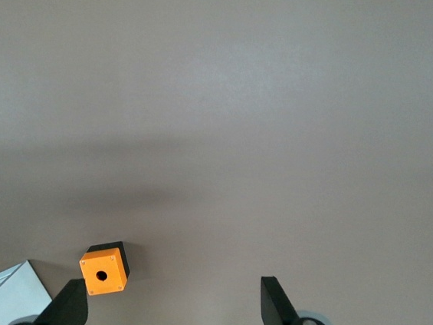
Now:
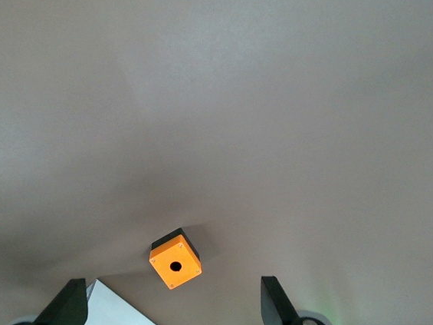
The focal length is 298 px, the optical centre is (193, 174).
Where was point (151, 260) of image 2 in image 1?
[81, 261]
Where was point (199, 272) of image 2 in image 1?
[121, 288]
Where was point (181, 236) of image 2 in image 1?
[117, 249]
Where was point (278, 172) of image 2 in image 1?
[226, 224]
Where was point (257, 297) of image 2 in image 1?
out of view
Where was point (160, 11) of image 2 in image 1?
[170, 47]
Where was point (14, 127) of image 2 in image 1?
[4, 97]
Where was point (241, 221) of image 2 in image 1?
[179, 256]
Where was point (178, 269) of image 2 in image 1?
[103, 279]
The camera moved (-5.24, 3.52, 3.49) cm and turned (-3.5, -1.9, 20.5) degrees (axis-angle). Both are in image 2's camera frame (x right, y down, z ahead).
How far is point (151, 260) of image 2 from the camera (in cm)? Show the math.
Same point in image 1: (81, 261)
Lens distortion: small
With the camera's turn undone = (81, 261) rotated by (3.5, 1.9, -20.5) degrees = (127, 272)
Disparity in x = 127 - 151 = -24 px
Pixels from centre = 127 - 193 = -66 px
Depth = (focal length * move right - pixels from centre * move ahead) / disparity = (298 * (-5.24) - (-66) * 3.49) / (-24) = (-1561.52 - (-230.34)) / (-24) = -1331.18 / (-24) = 55.5 cm
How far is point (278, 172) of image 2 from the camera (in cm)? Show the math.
Same point in image 1: (226, 224)
Lens distortion: small
With the camera's turn undone = (226, 224) rotated by (3.5, 1.9, -20.5) degrees = (248, 190)
Disparity in x = 248 - 278 = -30 px
Pixels from centre = 248 - 193 = 55 px
Depth = (focal length * move right - pixels from centre * move ahead) / disparity = (298 * (-5.24) - 55 * 3.49) / (-30) = (-1561.52 - 191.95) / (-30) = -1753.47 / (-30) = 58.4 cm
